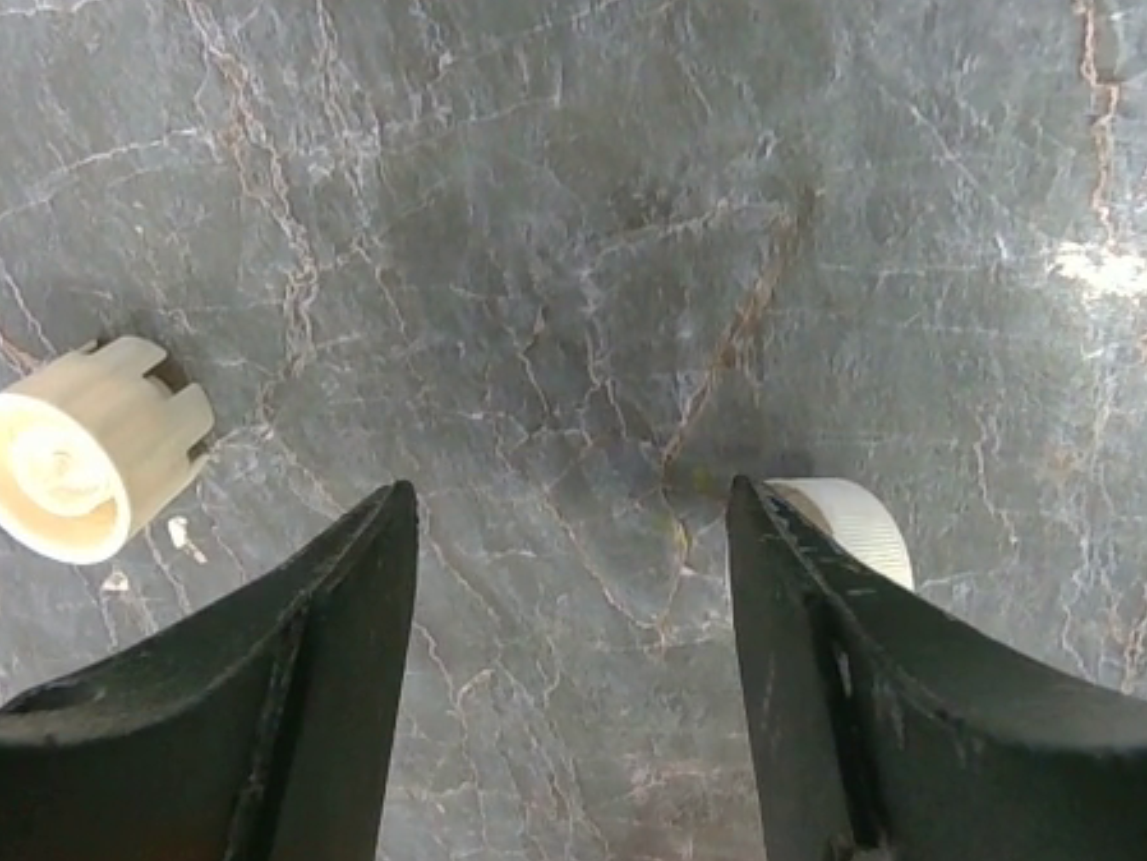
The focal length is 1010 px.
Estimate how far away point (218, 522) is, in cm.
19.3
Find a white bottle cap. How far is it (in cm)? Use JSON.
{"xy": [72, 453], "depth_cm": 16.4}
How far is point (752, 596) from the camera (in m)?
0.13
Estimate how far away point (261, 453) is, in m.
0.18
